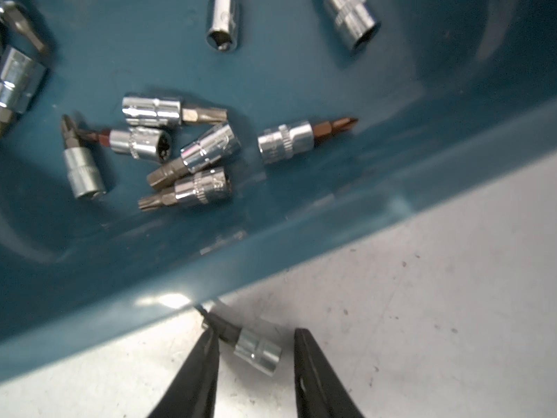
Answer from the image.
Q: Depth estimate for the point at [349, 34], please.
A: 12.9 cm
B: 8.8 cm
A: B
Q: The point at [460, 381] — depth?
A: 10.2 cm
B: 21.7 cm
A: A
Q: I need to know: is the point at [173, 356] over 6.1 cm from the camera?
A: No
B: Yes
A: B
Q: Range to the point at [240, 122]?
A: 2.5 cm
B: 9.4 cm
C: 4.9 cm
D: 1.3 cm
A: B
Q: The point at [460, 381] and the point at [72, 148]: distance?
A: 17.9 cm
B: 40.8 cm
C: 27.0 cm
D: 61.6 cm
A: A
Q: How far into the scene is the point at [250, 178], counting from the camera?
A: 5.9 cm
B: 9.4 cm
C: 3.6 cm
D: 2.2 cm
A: B
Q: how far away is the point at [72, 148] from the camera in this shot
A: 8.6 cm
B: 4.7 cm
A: A
